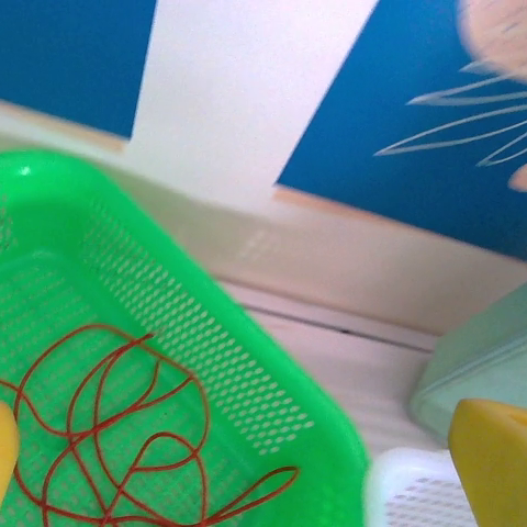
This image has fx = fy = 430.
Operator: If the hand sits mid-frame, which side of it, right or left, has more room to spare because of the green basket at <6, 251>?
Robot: Right.
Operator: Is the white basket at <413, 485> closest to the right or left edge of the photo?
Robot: Right.
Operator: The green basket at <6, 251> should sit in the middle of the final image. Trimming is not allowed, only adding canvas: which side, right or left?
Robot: Left.
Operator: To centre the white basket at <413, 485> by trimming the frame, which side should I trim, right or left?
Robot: Left.
